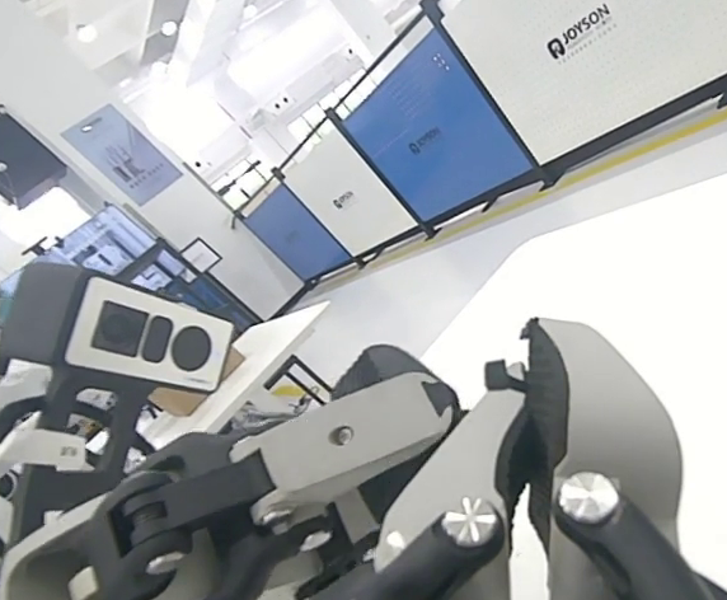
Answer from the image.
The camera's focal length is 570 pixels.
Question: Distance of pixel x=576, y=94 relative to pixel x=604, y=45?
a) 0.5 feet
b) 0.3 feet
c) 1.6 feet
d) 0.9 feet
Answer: d

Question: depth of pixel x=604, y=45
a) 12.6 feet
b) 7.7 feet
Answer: b

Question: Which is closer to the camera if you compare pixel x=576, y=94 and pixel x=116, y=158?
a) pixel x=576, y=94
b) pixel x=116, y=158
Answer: a

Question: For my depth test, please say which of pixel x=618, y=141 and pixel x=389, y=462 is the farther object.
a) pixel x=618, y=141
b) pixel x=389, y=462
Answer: a

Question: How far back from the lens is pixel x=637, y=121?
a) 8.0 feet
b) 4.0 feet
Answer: a

